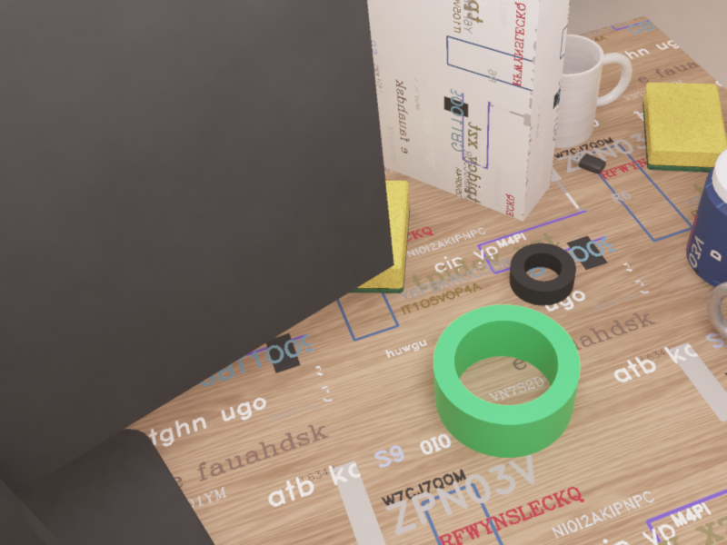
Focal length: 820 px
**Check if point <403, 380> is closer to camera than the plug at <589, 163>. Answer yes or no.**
yes

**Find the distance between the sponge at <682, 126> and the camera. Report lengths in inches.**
30.9

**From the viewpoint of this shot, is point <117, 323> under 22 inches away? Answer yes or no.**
yes

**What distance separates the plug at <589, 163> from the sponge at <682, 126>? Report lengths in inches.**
3.7

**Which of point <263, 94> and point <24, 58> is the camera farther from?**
point <263, 94>

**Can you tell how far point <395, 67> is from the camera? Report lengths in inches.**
28.4

